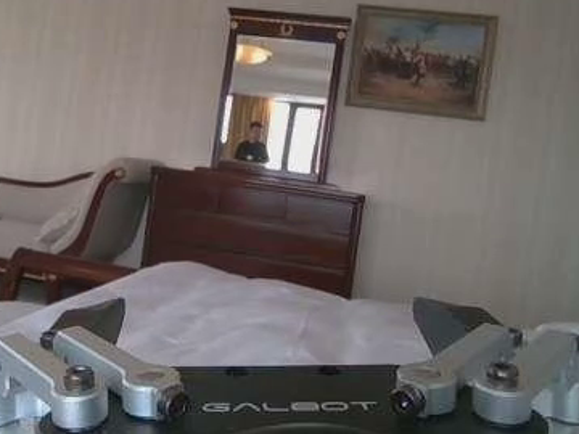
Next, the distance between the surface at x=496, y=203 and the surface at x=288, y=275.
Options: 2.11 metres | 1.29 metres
1.29 metres
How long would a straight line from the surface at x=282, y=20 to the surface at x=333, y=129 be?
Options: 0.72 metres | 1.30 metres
0.72 metres
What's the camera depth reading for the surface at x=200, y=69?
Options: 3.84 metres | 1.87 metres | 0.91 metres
3.84 metres
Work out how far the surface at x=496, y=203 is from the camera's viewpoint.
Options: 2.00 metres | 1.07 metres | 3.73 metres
3.73 metres
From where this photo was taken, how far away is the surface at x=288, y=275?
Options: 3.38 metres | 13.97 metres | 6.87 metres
3.38 metres
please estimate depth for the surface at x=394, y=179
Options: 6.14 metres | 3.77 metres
3.77 metres
